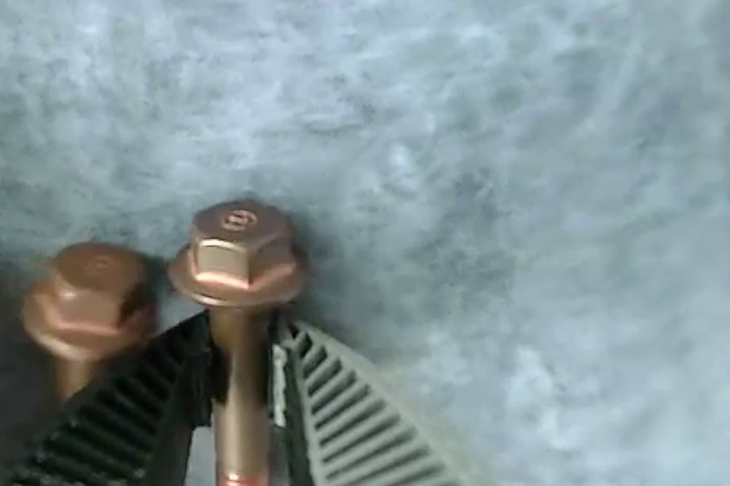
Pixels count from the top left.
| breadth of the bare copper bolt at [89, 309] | 19 millimetres |
